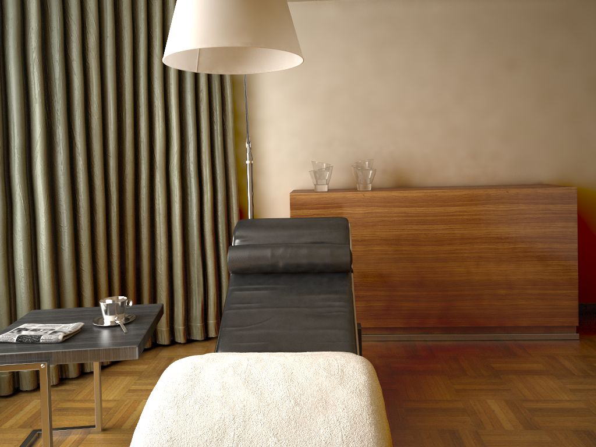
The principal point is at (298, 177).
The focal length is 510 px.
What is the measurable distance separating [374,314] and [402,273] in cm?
30

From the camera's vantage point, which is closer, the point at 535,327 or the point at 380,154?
the point at 535,327

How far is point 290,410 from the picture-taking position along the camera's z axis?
4.16ft

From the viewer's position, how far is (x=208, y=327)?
317 centimetres

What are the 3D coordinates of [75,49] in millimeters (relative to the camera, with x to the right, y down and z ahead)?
(-1138, -656, 2636)

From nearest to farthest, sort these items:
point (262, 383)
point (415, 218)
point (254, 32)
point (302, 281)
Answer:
point (262, 383) < point (254, 32) < point (302, 281) < point (415, 218)

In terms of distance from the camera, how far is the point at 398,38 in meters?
3.44

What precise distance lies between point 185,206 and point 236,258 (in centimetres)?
92

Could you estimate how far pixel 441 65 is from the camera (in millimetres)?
3433

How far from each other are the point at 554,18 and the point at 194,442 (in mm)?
3357

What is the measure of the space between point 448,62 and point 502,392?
6.74 feet

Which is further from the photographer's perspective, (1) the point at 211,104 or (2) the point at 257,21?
(1) the point at 211,104

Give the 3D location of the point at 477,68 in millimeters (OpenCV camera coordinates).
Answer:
(1195, -724, 3421)

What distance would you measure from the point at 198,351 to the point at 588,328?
2402 mm

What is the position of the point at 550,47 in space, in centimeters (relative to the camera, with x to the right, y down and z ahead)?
(166, -86, 339)

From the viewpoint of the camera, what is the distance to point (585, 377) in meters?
2.50

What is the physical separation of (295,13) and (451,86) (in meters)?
1.15

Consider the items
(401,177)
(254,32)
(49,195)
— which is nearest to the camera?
(254,32)

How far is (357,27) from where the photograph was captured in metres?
3.46

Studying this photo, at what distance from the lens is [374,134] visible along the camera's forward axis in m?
3.47

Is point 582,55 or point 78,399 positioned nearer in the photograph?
point 78,399

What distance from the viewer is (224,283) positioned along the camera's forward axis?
10.5ft

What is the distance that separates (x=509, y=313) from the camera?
9.91ft
